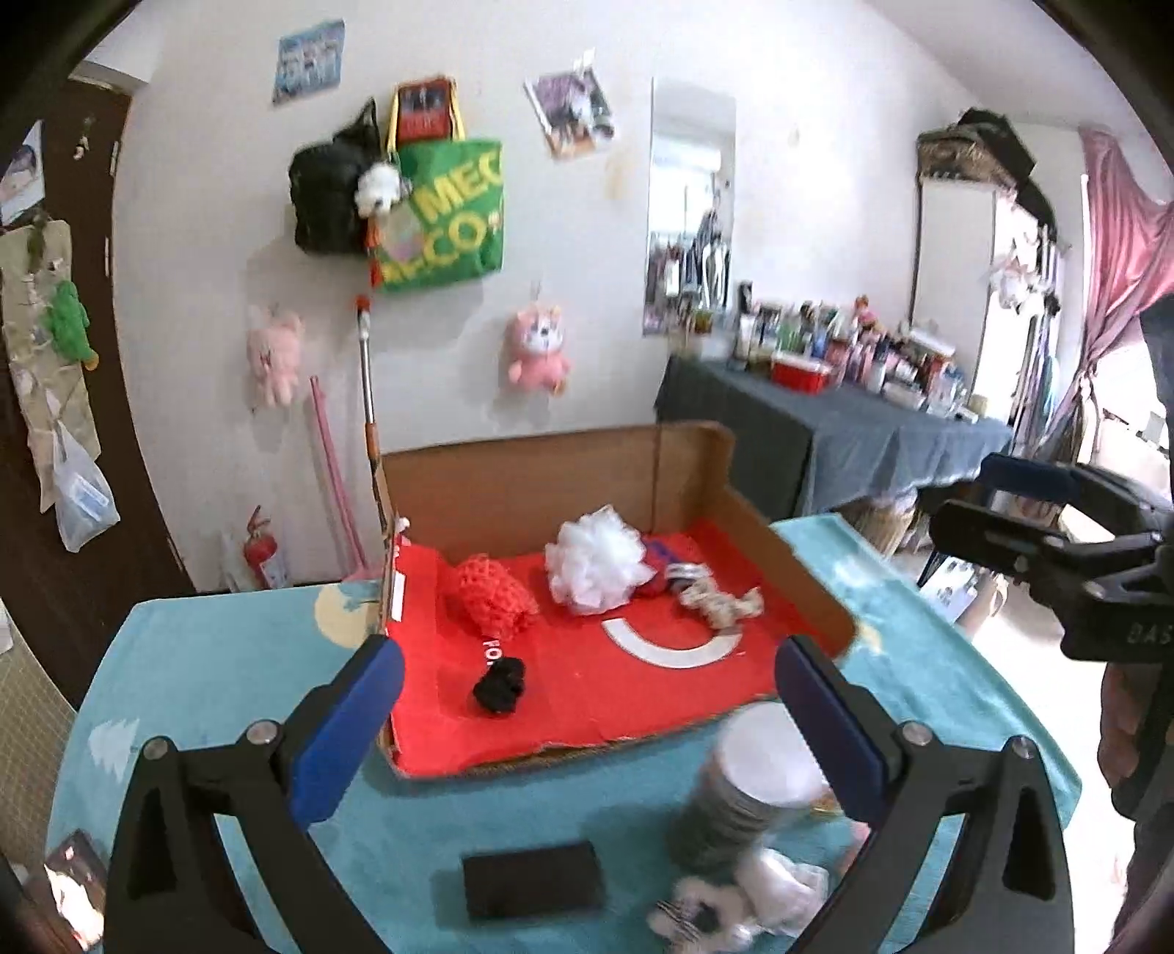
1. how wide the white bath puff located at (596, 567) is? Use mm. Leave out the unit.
93
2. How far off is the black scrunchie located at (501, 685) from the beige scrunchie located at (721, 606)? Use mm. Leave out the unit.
207
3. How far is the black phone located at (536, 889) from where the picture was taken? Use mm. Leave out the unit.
156
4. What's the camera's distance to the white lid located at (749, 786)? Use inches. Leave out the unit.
6.0
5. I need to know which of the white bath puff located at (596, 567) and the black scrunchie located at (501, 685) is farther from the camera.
white bath puff
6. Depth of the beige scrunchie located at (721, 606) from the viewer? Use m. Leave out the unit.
0.391
